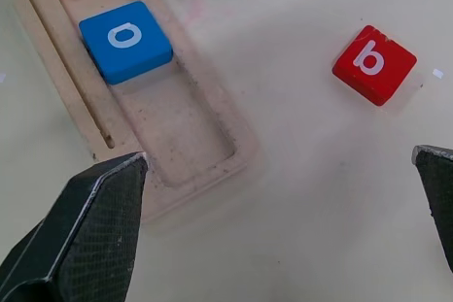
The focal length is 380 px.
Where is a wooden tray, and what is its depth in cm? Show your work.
Position in the image: (172, 113)
Endpoints: (55, 82), (170, 12)
Span in the image = sqrt((170 - 55)^2 + (82 - 12)^2) = 135 px
True span: about 6.4 cm
Distance = focal length * true span / span in the image = 380 * 6.4 / 135 = 18.0 cm
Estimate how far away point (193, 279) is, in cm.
14.2
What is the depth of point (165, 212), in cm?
15.0
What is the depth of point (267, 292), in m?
0.14
